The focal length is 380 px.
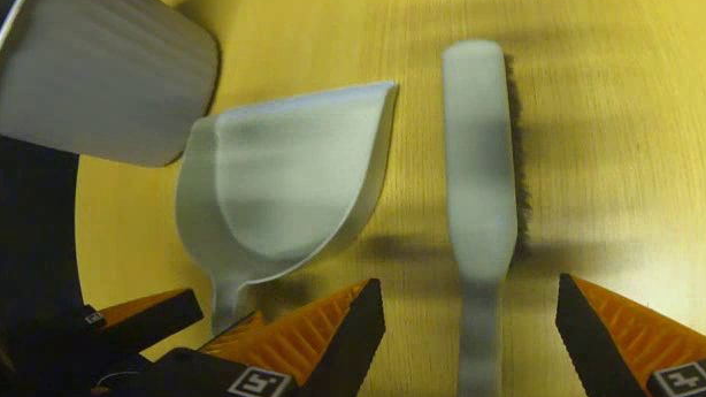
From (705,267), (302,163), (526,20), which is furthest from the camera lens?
(302,163)

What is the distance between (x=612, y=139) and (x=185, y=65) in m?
0.342

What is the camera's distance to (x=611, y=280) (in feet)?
0.528

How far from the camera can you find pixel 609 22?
15.9cm

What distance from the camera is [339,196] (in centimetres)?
24.3

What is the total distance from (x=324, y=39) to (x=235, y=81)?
100 mm

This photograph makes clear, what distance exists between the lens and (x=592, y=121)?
0.168 metres

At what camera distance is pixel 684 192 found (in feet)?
0.459

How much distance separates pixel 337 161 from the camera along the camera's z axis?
246mm

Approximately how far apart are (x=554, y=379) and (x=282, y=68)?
0.320 meters

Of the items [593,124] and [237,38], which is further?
[237,38]

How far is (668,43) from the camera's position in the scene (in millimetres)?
140

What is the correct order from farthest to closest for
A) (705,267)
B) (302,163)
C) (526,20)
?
1. (302,163)
2. (526,20)
3. (705,267)

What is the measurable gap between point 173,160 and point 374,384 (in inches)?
11.47

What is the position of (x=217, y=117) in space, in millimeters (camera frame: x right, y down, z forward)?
(-124, -74, 306)

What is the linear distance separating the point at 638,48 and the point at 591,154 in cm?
8.5

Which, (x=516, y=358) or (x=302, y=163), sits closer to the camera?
(x=516, y=358)

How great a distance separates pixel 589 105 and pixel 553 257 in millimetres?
101

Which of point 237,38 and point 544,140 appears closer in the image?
point 544,140

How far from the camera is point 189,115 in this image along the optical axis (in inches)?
12.43

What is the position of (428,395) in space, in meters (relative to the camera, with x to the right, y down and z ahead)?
(0.038, 0.151, 0.211)

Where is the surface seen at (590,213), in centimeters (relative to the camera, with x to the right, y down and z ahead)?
(12.6, 1.3, 16.8)

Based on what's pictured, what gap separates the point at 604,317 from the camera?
0.305 feet
